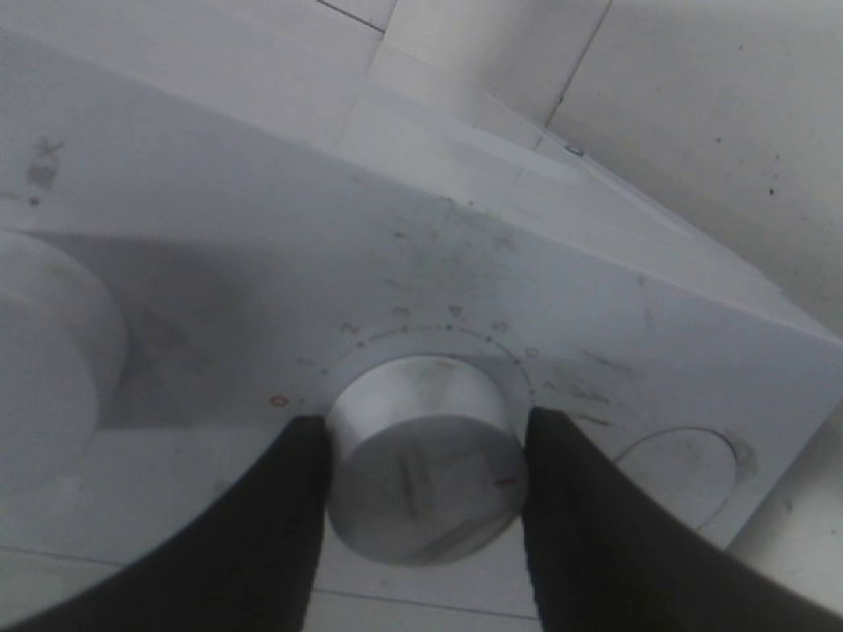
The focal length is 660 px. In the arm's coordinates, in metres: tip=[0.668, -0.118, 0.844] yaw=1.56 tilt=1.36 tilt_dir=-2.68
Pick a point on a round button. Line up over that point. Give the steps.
Round button: pixel (679, 481)
Going straight down, the gripper lands at: (422, 461)
Offset right in the image ≈ -0.003 m
Offset up in the image ≈ 0.010 m (measured parallel to the ground, though from here the point appears below the landing spot)
Image right, in the arm's axes = (cos(yaw), sin(yaw)) = (cos(1.56), sin(1.56)) = (0.011, 1.000)
Image up, in the arm's axes = (-sin(yaw), cos(yaw)) = (-1.000, 0.011)
Move = offset right * image right + offset up * image up = -0.003 * (0.011, 1.000) + 0.010 * (-1.000, 0.011) = (-0.010, -0.003) m
Target = tip + move = (0.668, -0.118) + (-0.010, -0.003) = (0.658, -0.121) m
Distance to move = sqrt((-0.010)^2 + (-0.003)^2) = 0.010 m
Lined up to begin with (within 0.02 m)? 0.010 < 0.02, so yes
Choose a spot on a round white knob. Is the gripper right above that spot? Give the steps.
Round white knob: pixel (422, 436)
Going straight down, the gripper lands at: (422, 461)
Offset right in the image ≈ 0.011 m
Offset up in the image ≈ -0.001 m
Image right, in the arm's axes = (cos(yaw), sin(yaw)) = (cos(1.56), sin(1.56)) = (0.011, 1.000)
Image up, in the arm's axes = (-sin(yaw), cos(yaw)) = (-1.000, 0.011)
Move = offset right * image right + offset up * image up = 0.011 * (0.011, 1.000) + (-0.001) * (-1.000, 0.011) = (0.001, 0.011) m
Target = tip + move = (0.668, -0.118) + (0.001, 0.011) = (0.669, -0.107) m
Distance to move = sqrt(0.001^2 + 0.011^2) = 0.011 m
Lined up (within 0.02 m)? 0.011 < 0.02, so yes
